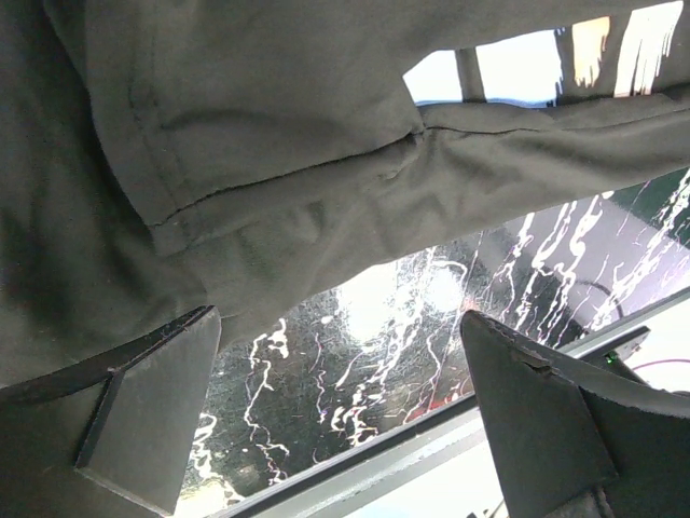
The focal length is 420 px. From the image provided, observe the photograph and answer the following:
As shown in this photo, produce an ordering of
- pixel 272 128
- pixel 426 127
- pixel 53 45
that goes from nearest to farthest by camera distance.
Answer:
pixel 53 45, pixel 272 128, pixel 426 127

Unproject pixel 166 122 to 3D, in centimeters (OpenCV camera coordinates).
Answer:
(-5.1, -4.0, 11.8)

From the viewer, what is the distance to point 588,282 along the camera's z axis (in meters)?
0.409

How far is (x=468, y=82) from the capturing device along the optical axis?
0.196 m

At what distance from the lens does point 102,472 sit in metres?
0.078

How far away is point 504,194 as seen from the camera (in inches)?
9.95

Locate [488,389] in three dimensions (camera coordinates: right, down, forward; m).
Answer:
(0.040, 0.036, 0.118)

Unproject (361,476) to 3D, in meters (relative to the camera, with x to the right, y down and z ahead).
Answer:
(0.016, 0.228, 0.447)

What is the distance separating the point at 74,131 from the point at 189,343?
65mm

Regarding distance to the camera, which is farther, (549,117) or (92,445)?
(549,117)

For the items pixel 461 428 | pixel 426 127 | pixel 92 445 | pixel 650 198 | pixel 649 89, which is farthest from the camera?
pixel 461 428

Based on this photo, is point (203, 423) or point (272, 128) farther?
point (203, 423)

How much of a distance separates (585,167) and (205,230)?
246 mm

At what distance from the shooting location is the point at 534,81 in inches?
8.41

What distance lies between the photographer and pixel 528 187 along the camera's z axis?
0.261 meters

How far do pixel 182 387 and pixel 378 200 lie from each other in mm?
121

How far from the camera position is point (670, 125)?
29.5 cm

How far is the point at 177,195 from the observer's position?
126 millimetres

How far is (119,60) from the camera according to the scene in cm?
10.5

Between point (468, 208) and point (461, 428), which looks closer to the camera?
point (468, 208)

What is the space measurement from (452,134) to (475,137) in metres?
0.015

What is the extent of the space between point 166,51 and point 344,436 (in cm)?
34.1

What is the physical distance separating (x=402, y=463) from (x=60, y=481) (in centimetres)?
46.7
